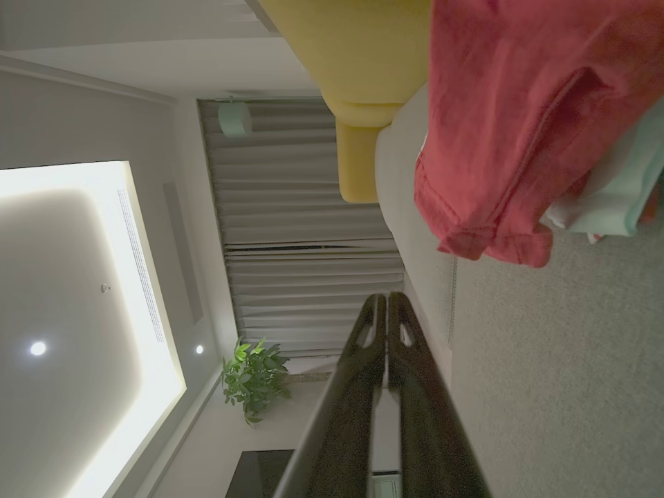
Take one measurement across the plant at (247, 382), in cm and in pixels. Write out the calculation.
True size ≈ 54.3 cm
Opposite edges: (226, 384), (283, 379)
Apparent size = √((283 − 226)² + (384 − 379)²) = 57 px
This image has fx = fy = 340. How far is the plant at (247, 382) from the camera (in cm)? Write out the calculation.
Distance from the camera = focal length × true size ÷ apparent size = 340 × 54.3 ÷ 57 = 323.9 cm
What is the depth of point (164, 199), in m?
3.177
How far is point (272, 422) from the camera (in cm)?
324.3
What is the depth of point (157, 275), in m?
3.052
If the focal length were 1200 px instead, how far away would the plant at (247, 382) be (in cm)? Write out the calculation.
Distance from the camera = focal length × true size ÷ apparent size = 1200 × 54.3 ÷ 57 = 1143.2 cm
